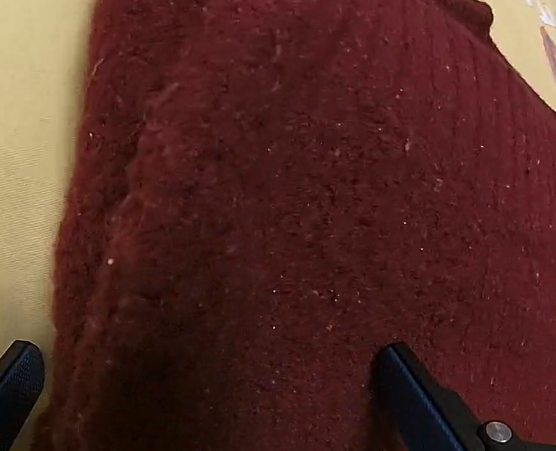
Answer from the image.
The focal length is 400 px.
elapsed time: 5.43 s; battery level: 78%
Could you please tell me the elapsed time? 5.43 s
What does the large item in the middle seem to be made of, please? Soft, fuzzy fabric
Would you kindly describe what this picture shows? A fuzzy dark red piece of fabric, possibly a folded garment, lies on a pale yellow cloth, with the dark tips of a gripper visible at the lower edges.
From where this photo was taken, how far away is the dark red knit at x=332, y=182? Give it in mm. 115 mm
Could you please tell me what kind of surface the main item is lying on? A pale yellow fabric surface
